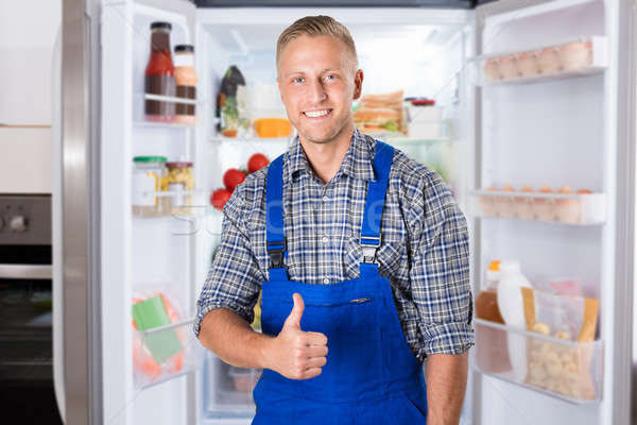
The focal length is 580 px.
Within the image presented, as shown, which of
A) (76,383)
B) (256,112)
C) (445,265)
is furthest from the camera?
(256,112)

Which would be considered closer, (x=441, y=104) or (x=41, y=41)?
(x=41, y=41)

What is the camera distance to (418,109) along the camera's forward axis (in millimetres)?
1991

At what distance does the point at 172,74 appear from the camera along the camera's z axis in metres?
1.81

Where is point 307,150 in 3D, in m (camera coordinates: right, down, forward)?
(-0.02, -0.13, 1.25)

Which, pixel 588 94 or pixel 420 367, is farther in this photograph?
pixel 588 94

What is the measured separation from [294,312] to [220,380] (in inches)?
48.4

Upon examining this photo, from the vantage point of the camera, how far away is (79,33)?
1.58 m

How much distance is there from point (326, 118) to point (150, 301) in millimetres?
1000

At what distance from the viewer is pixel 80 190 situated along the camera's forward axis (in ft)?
5.31

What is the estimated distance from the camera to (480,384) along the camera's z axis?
1999mm

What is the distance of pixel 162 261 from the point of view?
74.5 inches

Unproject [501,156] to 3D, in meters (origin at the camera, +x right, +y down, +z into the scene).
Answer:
(0.62, -0.19, 1.95)

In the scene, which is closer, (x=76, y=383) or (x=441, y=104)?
(x=76, y=383)

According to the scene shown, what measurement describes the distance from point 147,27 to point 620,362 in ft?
5.63

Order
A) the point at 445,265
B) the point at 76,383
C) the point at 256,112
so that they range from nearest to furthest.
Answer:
the point at 445,265 → the point at 76,383 → the point at 256,112

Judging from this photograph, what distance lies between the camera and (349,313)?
1.12m

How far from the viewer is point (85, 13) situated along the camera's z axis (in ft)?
5.20

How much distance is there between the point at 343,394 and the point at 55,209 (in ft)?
3.30

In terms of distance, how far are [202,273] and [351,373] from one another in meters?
0.98

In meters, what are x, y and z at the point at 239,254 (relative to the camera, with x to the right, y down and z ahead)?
(-0.17, 0.09, 1.22)

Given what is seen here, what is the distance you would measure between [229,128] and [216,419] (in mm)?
1033

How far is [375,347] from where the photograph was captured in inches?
44.5
